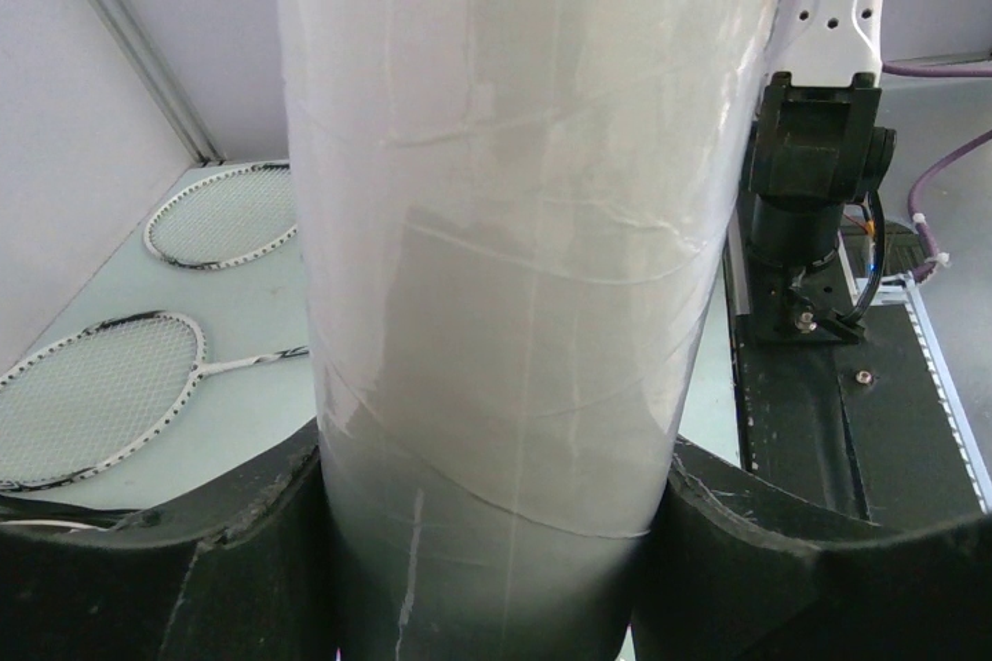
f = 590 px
**Which way, and how far, should the hand shift sideways to be centered on the white tube?**
Right 4 mm

